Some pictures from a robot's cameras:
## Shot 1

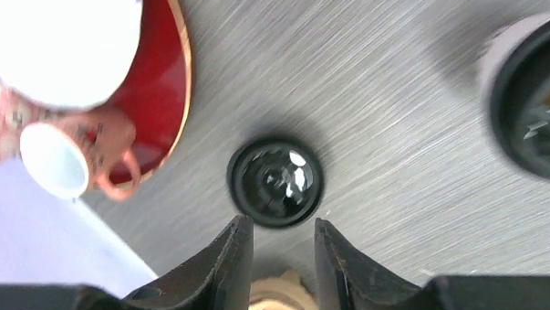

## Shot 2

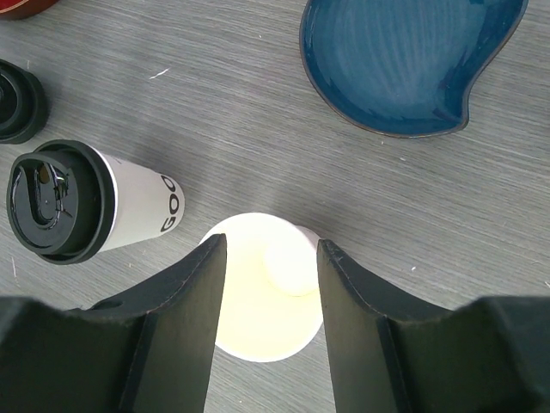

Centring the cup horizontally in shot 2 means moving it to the right.
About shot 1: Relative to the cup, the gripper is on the right.
